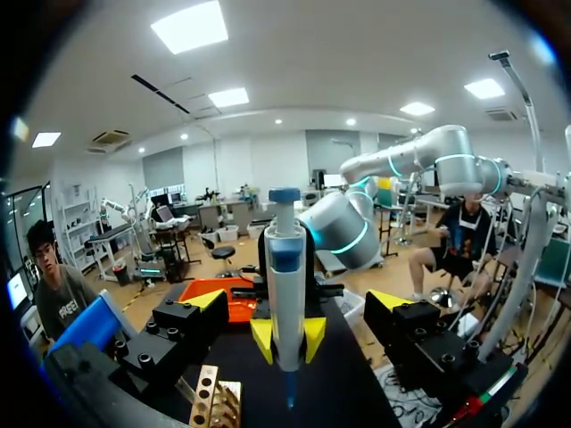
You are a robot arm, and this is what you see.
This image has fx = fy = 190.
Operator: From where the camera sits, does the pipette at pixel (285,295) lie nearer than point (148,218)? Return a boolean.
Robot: true
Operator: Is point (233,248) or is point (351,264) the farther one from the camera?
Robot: point (233,248)
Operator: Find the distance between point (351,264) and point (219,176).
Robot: ~17.1 feet
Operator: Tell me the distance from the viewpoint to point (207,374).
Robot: ~0.8 feet
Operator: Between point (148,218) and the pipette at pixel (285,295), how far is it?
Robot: ~10.9 feet
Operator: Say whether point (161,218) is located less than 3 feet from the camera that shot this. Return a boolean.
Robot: false
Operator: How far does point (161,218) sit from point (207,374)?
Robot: ~7.9 feet
